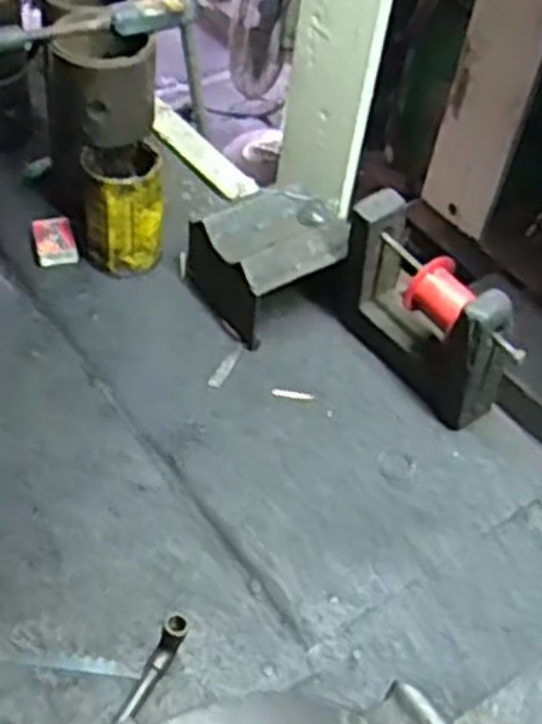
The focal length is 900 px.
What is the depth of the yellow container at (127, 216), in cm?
88.2
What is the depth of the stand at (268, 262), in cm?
86.4
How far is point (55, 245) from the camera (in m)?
0.90
